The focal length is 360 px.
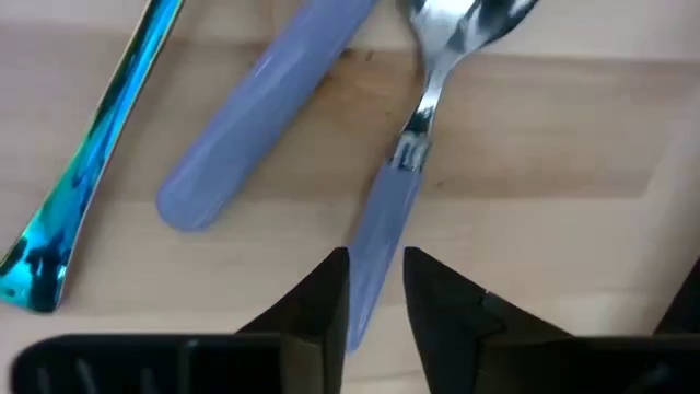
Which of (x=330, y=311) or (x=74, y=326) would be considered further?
(x=74, y=326)

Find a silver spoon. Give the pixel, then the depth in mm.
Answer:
(407,164), 105 mm

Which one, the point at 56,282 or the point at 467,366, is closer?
the point at 467,366

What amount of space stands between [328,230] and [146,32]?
0.072 m

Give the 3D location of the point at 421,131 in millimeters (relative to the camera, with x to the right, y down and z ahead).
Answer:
(22, -20, 102)

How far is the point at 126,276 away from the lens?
116 millimetres

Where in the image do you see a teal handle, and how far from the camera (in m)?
(100, 143), 0.091 m

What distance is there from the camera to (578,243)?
0.130 metres

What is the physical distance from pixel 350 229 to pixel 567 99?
0.249 ft

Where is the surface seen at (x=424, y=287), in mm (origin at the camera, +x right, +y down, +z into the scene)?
(19, 21, 86)

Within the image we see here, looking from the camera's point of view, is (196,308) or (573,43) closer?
(573,43)

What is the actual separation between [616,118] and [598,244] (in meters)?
0.049

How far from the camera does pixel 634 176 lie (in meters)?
0.118

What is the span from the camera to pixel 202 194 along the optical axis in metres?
0.101

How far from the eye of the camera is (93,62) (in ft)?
0.283

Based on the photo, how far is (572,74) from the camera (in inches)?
3.94

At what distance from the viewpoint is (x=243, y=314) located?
12.9 centimetres

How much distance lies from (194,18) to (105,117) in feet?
0.111

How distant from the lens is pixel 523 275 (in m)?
0.134
